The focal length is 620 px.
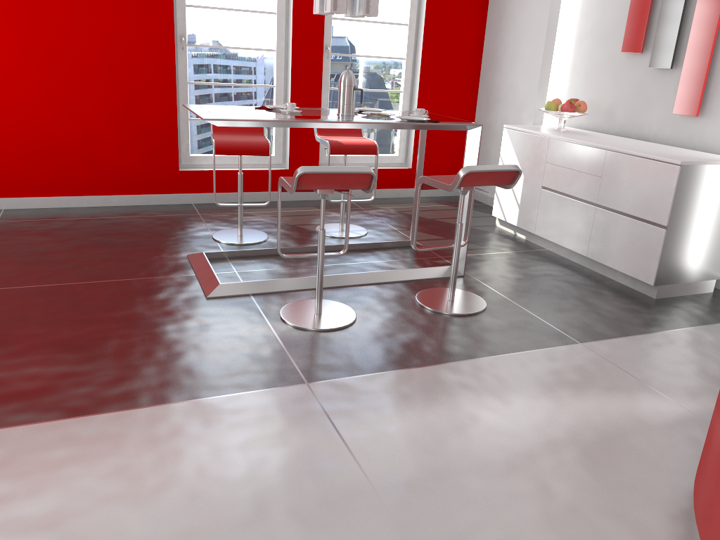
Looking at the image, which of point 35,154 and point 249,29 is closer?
point 35,154

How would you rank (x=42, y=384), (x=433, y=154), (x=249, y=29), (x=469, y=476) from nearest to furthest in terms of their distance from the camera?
(x=469, y=476) → (x=42, y=384) → (x=249, y=29) → (x=433, y=154)

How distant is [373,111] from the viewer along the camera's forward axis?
4160 millimetres

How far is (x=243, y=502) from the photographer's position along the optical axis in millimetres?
1971

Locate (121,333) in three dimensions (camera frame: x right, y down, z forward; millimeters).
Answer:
(-1168, 311, 3050)

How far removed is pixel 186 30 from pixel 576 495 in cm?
476

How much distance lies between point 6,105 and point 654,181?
4.74 meters

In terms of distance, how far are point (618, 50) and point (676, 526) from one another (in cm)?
403

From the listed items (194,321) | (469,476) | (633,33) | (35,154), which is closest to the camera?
(469,476)

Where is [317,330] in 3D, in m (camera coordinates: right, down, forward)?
(-0.22, 0.31, 3.21)

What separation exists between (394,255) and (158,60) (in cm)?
259

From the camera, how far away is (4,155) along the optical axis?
16.3ft

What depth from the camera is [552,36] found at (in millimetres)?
5412

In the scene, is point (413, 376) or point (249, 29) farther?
point (249, 29)

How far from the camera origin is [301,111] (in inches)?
150

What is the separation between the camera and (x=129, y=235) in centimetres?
459

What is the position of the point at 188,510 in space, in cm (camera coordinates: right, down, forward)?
(-53, 74, 192)

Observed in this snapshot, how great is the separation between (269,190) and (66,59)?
203 centimetres

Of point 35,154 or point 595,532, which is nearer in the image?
point 595,532

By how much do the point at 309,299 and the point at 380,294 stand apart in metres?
0.45

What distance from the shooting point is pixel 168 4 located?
5.05 metres

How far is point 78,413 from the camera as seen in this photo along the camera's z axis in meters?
2.38

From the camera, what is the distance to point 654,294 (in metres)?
3.99
